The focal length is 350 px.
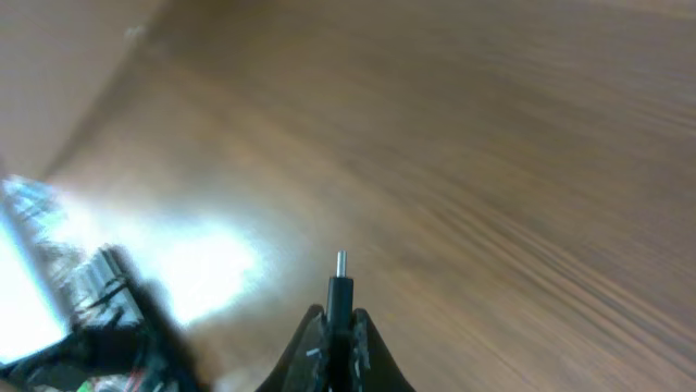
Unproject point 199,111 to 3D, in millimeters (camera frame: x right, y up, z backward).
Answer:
(-245, 140, -594)

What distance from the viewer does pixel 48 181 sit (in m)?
0.763

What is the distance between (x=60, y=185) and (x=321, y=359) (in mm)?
894

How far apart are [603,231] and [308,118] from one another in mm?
350

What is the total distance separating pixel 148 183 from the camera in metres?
0.596

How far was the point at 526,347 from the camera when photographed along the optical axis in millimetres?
289

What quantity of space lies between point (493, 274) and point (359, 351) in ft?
0.935

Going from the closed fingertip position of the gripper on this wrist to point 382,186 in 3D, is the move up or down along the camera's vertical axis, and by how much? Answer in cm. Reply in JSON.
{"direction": "up", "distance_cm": 4.4}

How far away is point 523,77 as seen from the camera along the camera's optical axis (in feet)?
1.191

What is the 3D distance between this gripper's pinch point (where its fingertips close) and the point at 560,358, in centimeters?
26.8

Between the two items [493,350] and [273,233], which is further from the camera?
[273,233]

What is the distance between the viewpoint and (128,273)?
21.40 inches

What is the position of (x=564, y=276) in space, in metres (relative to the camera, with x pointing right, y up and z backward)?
(0.184, -0.068, -0.293)

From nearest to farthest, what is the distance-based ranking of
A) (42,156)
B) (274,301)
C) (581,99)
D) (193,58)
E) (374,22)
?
1. (581,99)
2. (274,301)
3. (374,22)
4. (193,58)
5. (42,156)

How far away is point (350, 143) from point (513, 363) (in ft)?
0.923

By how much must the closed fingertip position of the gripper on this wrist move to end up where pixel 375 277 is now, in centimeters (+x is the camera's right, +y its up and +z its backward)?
(3.2, -5.0, -27.2)

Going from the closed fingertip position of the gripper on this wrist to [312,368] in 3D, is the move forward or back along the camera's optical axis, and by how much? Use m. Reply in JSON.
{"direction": "back", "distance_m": 0.033}

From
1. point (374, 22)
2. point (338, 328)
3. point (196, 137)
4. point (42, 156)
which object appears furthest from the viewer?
point (42, 156)

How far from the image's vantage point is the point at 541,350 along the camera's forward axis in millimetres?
285

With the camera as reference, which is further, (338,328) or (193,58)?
(193,58)

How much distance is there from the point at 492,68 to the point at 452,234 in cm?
18.8

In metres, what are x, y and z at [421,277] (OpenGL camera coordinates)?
(0.075, -0.080, -0.345)

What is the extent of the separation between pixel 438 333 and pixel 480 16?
0.353 metres

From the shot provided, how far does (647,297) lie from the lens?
265mm

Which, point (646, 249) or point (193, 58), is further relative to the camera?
point (193, 58)

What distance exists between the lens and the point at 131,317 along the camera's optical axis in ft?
1.563

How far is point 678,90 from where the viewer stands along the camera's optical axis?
299 millimetres
